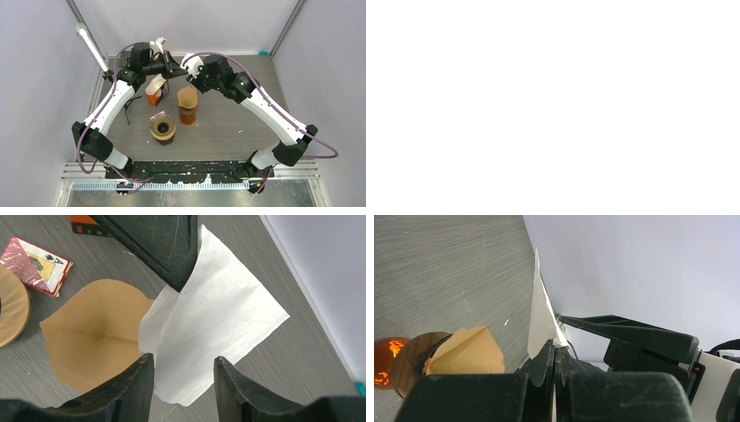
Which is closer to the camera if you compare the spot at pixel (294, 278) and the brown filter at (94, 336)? the brown filter at (94, 336)
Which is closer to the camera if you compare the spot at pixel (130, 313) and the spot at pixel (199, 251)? the spot at pixel (199, 251)
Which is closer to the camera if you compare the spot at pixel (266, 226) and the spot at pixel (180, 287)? the spot at pixel (180, 287)
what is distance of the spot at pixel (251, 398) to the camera 7.7 centimeters
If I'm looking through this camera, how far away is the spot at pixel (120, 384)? 9.4 centimeters
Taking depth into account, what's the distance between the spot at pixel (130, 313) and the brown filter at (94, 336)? 6.0 centimeters
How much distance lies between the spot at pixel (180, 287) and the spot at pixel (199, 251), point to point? 1.9 centimeters
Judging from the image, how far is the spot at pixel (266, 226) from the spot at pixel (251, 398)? 60.1 centimeters
